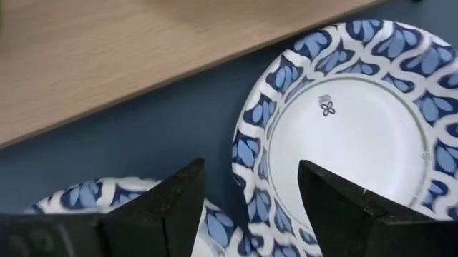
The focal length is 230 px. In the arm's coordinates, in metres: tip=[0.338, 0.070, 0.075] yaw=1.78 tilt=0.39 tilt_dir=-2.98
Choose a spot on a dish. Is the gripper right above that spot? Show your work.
Dish: pixel (351, 108)
Where the gripper would land: (247, 160)
Gap right in the picture ≈ 0.082 m
Gap up in the picture ≈ 0.037 m
Picture right, in the arm's axes = (cos(yaw), sin(yaw)) = (cos(1.78), sin(1.78)) = (-0.208, 0.978)
Picture up, in the arm's axes = (-sin(yaw), cos(yaw)) = (-0.978, -0.208)
Move = gap right * picture right + gap up * picture up = 0.082 * (-0.208, 0.978) + 0.037 * (-0.978, -0.208) = (-0.053, 0.073) m
New position = tip + move = (0.338, 0.070) + (-0.053, 0.073) = (0.285, 0.143) m
Length of the move = sqrt((-0.053)^2 + 0.073^2) = 0.090 m
Lined up (within 0.02 m)? 0.090 >= 0.02, so no
